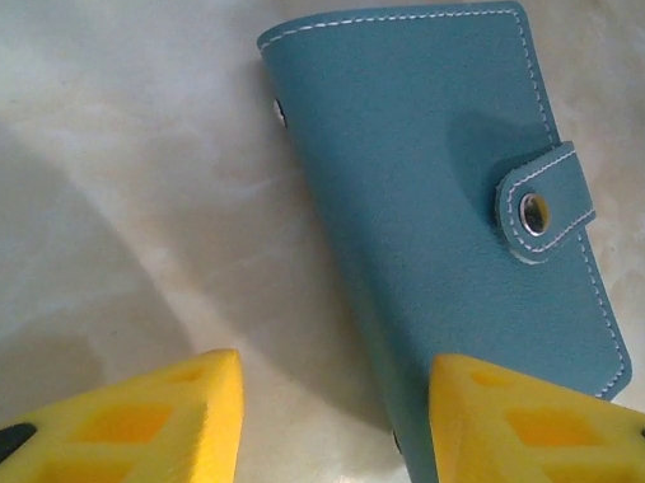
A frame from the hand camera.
Estimate the camera's range to the metal snap stud at (534,212). -> Approximately 11.4 centimeters.
Should the gripper go up or down in the onboard camera view so it's aimed squarely at the metal snap stud at (534,212)? -> Up, toward the metal snap stud at (534,212).
how far left or right do the fingers have to go to be in line with the metal snap stud at (534,212) -> Probably 4.5 centimeters to the right.
